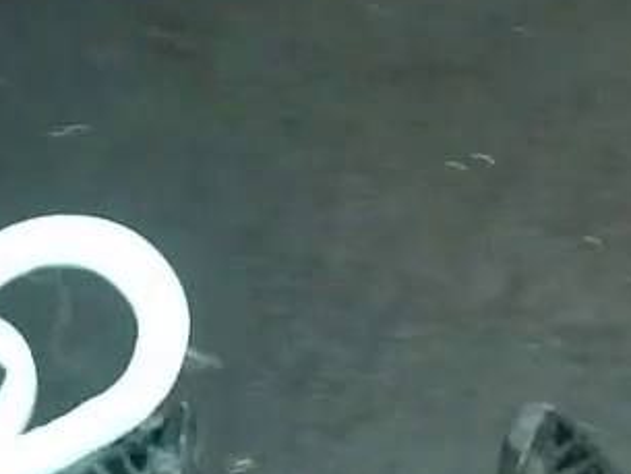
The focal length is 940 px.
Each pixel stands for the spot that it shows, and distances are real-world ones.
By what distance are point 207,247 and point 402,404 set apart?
0.07 m

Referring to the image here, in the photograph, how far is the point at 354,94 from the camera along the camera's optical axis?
23.3cm

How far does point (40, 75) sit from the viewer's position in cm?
23.0

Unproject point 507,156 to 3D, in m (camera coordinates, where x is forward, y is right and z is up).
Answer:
(0.237, 0.047, 0.020)

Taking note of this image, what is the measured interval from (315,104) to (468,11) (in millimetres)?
42

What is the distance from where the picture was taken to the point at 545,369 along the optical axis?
0.805ft

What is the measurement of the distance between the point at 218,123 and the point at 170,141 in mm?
13

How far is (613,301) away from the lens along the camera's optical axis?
0.24 m

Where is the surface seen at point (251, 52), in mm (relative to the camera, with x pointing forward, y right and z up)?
(231, -16, 45)

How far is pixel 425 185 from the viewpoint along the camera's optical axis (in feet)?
0.78

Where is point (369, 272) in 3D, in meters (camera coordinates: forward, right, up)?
(0.240, 0.014, -0.009)

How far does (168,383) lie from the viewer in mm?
240

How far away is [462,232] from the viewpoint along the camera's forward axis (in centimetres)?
23.9

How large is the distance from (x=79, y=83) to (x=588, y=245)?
0.13m

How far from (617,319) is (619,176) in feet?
0.12

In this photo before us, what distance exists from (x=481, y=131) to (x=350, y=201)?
36 mm

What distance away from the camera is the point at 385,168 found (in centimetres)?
23.6

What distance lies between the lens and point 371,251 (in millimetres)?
239
